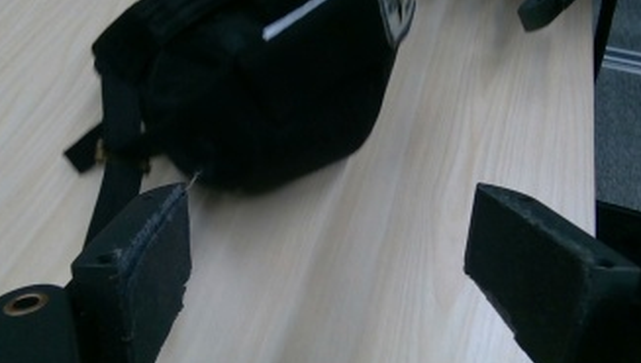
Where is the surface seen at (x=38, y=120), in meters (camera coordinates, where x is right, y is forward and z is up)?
(-0.189, 0.271, 0.041)

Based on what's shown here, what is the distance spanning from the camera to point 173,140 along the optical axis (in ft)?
0.648

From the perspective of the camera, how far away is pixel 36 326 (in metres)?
0.058

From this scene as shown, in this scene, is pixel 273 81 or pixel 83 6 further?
pixel 83 6

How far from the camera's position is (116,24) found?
281 mm

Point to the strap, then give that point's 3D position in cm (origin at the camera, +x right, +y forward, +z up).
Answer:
[118, 179], at (-10.2, 20.8, 0.1)

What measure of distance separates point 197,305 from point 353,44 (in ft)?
0.472

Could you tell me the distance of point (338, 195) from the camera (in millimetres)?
245

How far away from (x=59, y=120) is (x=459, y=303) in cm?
26.8

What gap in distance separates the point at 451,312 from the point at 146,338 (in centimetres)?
17.0

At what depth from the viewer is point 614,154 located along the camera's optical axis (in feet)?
3.670

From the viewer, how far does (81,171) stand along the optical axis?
0.249 m

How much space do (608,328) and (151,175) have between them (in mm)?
233

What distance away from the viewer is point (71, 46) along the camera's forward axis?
12.22 inches

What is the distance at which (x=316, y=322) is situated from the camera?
20.6cm

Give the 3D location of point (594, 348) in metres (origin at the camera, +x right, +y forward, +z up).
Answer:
(0.045, 0.072, -0.027)

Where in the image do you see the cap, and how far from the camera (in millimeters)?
[269, 87], 162 millimeters

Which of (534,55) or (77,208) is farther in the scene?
(534,55)

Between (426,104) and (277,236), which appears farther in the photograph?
(426,104)
